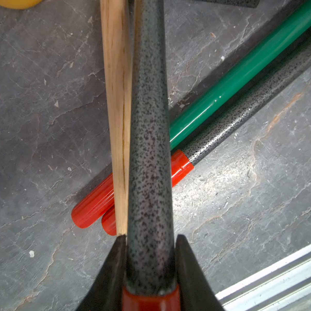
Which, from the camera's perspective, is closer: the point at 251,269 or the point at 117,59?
the point at 117,59

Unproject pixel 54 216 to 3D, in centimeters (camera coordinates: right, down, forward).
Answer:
(-11.6, 6.6, 19.8)

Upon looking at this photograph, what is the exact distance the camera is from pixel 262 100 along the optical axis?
0.556 feet

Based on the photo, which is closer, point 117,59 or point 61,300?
point 117,59

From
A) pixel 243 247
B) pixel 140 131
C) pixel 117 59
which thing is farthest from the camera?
pixel 243 247

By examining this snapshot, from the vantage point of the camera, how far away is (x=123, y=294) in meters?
0.068

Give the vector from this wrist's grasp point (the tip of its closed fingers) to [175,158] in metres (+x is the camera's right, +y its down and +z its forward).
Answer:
(0.023, -0.046, 0.079)

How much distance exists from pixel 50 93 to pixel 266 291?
0.341 meters

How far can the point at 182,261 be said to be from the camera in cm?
7.0

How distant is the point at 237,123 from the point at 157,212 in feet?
0.438

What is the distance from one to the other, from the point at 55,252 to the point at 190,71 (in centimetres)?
24.8

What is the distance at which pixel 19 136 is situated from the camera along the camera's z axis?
7.30 inches

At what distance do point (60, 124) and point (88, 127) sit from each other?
3.1 centimetres

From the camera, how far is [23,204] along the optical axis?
19.4 centimetres

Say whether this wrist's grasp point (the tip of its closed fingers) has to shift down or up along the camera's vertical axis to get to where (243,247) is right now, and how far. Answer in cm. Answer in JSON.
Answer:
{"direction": "down", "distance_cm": 5.6}

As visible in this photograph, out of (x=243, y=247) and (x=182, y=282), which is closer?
(x=182, y=282)

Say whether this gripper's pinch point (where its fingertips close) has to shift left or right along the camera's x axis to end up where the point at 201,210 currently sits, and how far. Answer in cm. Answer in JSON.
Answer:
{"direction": "right", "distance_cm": 5.7}

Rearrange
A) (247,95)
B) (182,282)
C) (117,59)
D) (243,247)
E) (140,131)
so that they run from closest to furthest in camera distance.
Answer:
1. (182,282)
2. (140,131)
3. (117,59)
4. (247,95)
5. (243,247)

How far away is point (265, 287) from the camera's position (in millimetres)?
227

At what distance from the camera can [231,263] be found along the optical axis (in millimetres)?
219

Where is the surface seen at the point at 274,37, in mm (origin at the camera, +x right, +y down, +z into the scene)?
(114, -107, 169)

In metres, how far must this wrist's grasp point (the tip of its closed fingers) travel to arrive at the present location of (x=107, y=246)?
0.133

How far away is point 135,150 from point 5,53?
0.197m

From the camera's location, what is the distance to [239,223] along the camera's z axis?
0.700ft

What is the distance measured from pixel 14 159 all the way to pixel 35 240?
0.091 metres

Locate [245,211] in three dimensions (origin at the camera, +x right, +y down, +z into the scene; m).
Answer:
(0.106, 0.062, 0.212)

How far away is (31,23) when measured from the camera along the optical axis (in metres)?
0.173
